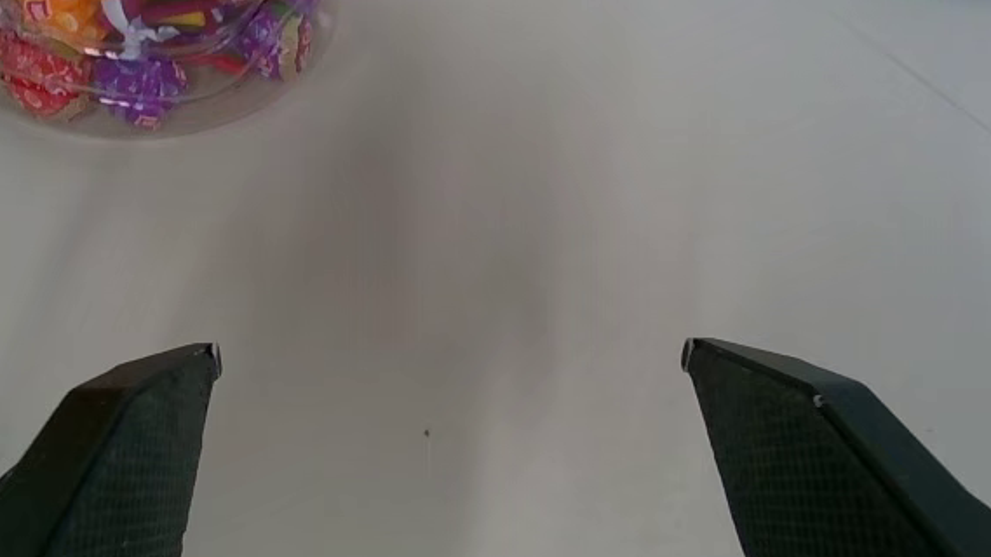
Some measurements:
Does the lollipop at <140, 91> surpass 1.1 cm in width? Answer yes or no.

Yes

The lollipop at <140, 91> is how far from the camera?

19.6 cm

